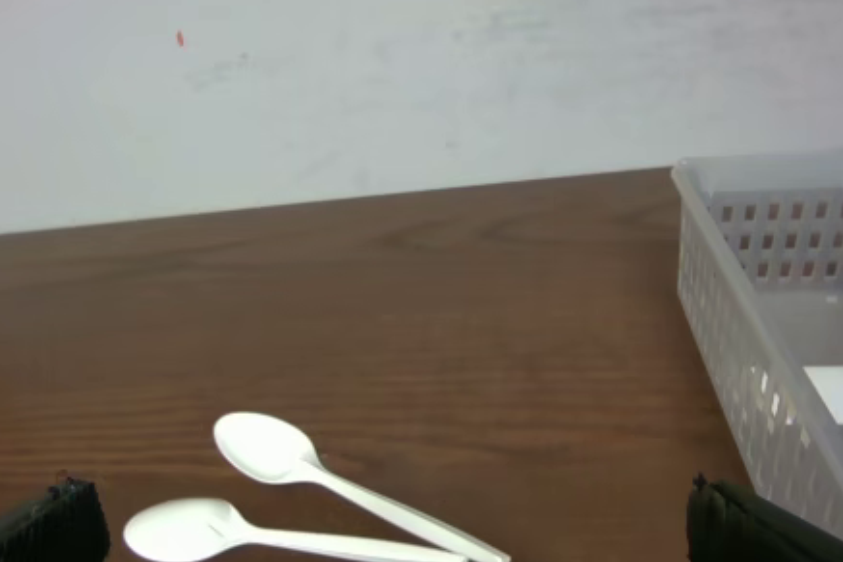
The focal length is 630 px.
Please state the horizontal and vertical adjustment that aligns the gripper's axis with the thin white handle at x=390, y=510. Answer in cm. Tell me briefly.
Go 0.1cm right and 15.0cm down.
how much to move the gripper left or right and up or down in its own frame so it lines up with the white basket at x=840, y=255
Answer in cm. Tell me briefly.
Move 27.7cm right and 7.5cm down.
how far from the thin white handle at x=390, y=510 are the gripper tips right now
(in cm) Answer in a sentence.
The straight-line distance between the gripper tips and the thin white handle at x=390, y=510 is 21.1cm.
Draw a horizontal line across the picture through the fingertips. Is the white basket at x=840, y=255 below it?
No.
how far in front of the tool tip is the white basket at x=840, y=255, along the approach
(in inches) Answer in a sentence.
The white basket at x=840, y=255 lies ahead of the gripper tips, along the gripper axis, by 11.1in.
